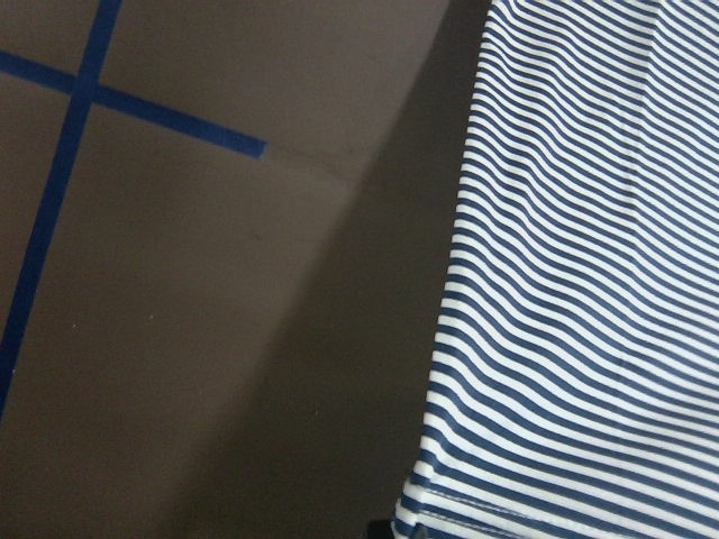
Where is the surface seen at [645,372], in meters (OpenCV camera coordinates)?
(0.126, 0.044, 0.230)

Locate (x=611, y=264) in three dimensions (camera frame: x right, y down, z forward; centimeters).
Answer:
(11.6, -0.3, 23.9)

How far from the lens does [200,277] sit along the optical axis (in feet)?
0.929

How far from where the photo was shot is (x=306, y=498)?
0.998ft

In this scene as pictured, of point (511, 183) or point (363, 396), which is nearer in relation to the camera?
point (511, 183)

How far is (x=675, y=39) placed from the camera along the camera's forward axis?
28.7 cm

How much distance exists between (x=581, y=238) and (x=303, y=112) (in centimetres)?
15.3

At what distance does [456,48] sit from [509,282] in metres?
0.137

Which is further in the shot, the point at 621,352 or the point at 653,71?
the point at 653,71

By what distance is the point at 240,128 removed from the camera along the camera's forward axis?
0.274 metres

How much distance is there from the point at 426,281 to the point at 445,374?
111mm

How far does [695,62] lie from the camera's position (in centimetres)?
28.5

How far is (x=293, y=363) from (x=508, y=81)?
0.187 m

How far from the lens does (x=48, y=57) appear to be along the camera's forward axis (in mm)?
262

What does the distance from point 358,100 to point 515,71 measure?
0.265 feet

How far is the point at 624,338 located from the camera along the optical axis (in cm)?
23.2

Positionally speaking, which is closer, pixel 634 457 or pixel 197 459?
pixel 634 457

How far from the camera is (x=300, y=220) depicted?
28.2 cm

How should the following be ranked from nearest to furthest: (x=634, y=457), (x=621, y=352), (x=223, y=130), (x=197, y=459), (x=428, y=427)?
(x=428, y=427)
(x=634, y=457)
(x=621, y=352)
(x=223, y=130)
(x=197, y=459)

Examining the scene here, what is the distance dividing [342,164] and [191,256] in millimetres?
95

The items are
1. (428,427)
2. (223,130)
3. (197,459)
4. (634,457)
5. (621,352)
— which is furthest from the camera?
(197,459)

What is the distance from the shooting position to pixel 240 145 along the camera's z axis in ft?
0.901

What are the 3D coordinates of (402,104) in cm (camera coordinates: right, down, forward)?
(2.3, -8.9, 27.9)
